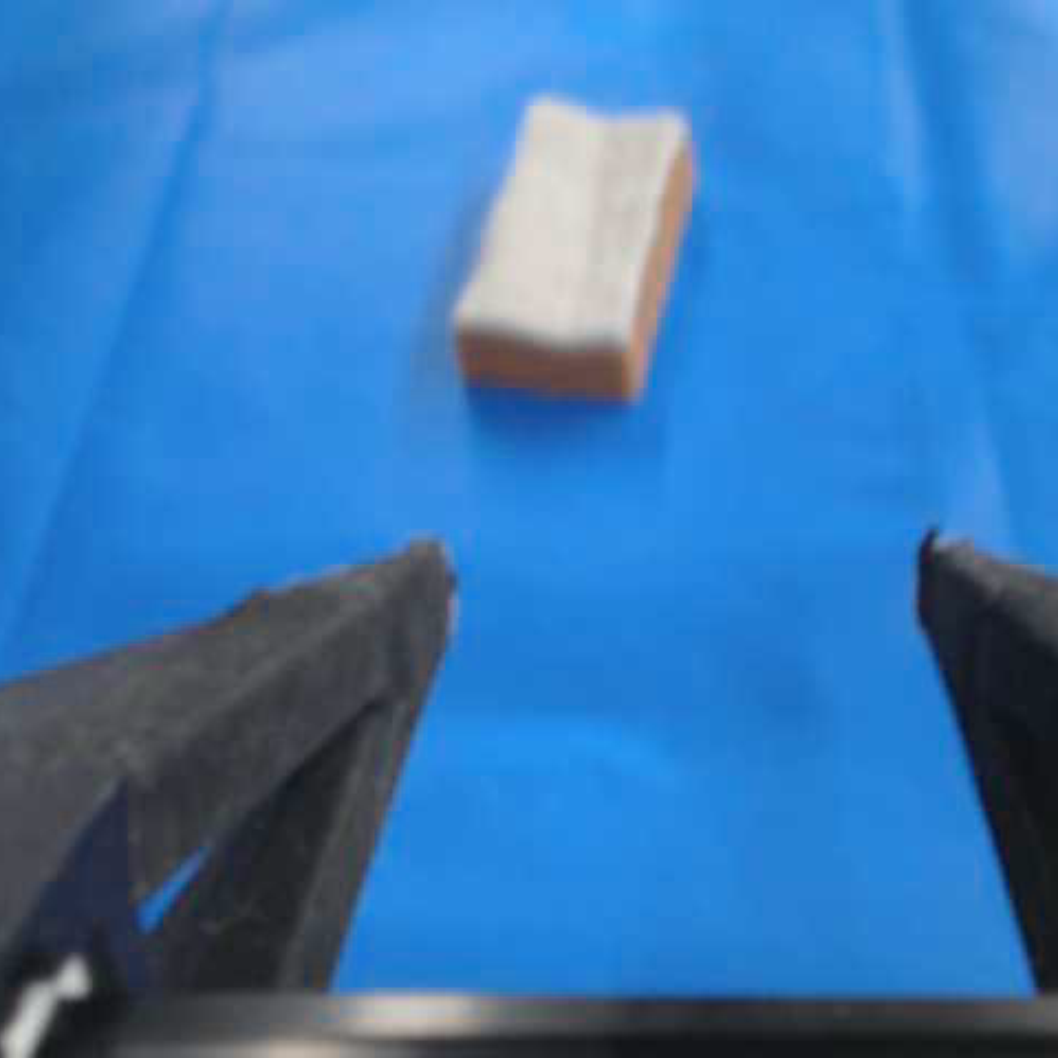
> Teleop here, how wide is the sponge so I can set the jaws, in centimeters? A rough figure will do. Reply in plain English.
Approximately 7 cm.
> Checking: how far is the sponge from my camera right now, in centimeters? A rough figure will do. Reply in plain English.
44 cm or so.
